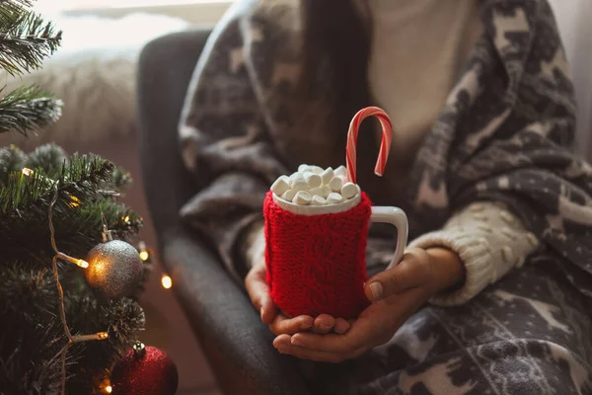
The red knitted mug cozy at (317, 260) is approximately 9.2 cm in width.
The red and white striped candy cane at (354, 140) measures 4.0 cm across.
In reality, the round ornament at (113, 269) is 5.1 cm wide.
